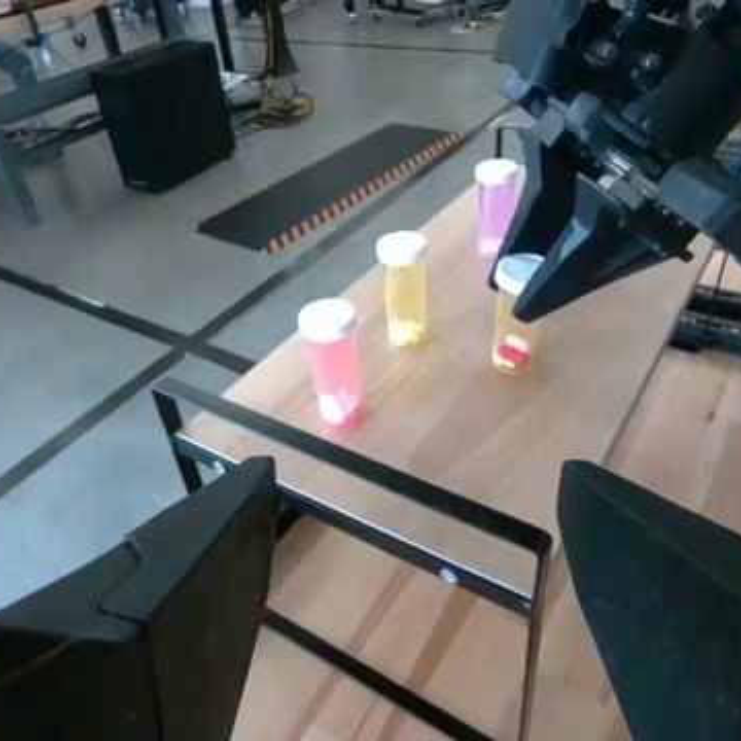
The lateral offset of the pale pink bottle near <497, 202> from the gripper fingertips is 7.2 centimetres to the right.
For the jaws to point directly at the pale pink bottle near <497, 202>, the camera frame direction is up.
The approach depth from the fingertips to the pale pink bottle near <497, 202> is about 35.4 centimetres.
